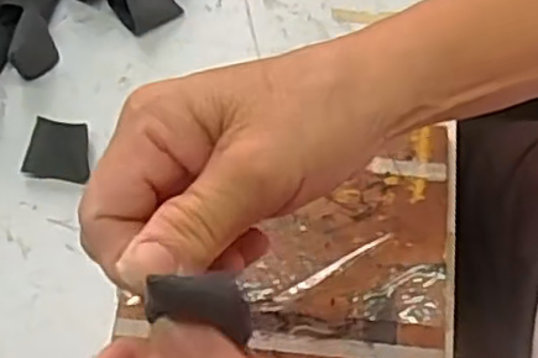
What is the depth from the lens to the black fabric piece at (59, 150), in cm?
47.5
